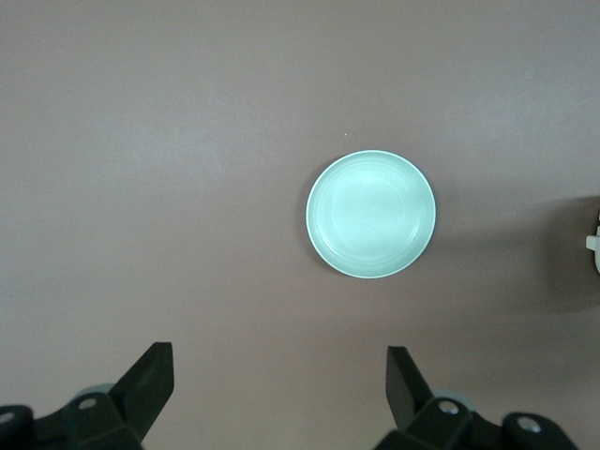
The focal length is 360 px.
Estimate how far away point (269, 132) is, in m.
0.531
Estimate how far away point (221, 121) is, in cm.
53.0
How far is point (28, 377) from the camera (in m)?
0.600
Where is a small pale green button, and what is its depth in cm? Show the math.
Pixel: (371, 203)
Endpoints: (307, 214), (435, 214)
Size in the image = 435 - 307 = 128 px
Real size: about 18.4 cm
Distance = focal length * real size / size in the image = 360 * 18.4 / 128 = 51.7 cm
